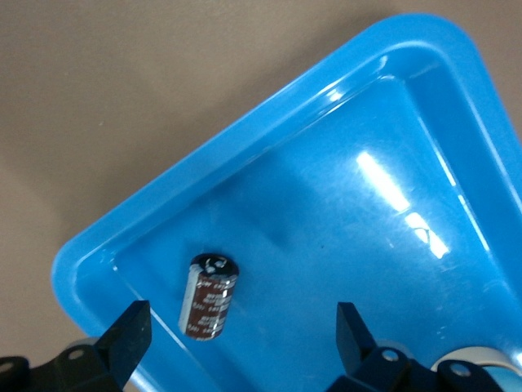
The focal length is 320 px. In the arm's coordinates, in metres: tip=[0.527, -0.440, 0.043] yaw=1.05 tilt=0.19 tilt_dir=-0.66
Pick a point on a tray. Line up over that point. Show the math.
Tray: pixel (364, 188)
Spot straight below the gripper: (249, 273)
Offset right in the picture ≈ 0.071 m
Offset up in the picture ≈ 0.058 m
Picture right, in the arm's axes = (cos(yaw), sin(yaw)) = (cos(1.05), sin(1.05)) = (0.498, 0.867)
Picture up, in the arm's axes = (-sin(yaw), cos(yaw)) = (-0.867, 0.498)
Move = offset right × picture right + offset up × picture up = 0.071 × (0.498, 0.867) + 0.058 × (-0.867, 0.498) = (-0.015, 0.090) m
New position = tip + move = (0.527, -0.440) + (-0.015, 0.090) = (0.512, -0.350) m
Distance to move = √((-0.015)² + 0.090²) = 0.091 m
Already lined up (within 0.02 m)? 0.091 ≥ 0.02, so no
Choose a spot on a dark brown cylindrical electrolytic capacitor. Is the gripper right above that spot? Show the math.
Dark brown cylindrical electrolytic capacitor: pixel (213, 273)
Spot straight below the gripper: (249, 273)
Offset right in the picture ≈ -0.020 m
Offset up in the picture ≈ 0.013 m
Picture right, in the arm's axes = (cos(yaw), sin(yaw)) = (cos(1.05), sin(1.05)) = (0.498, 0.867)
Picture up, in the arm's axes = (-sin(yaw), cos(yaw)) = (-0.867, 0.498)
Move = offset right × picture right + offset up × picture up = -0.020 × (0.498, 0.867) + 0.013 × (-0.867, 0.498) = (-0.021, -0.011) m
New position = tip + move = (0.527, -0.440) + (-0.021, -0.011) = (0.506, -0.451) m
Distance to move = √((-0.021)² + (-0.011)²) = 0.024 m
Lined up (within 0.02 m)? 0.024 ≥ 0.02, so no
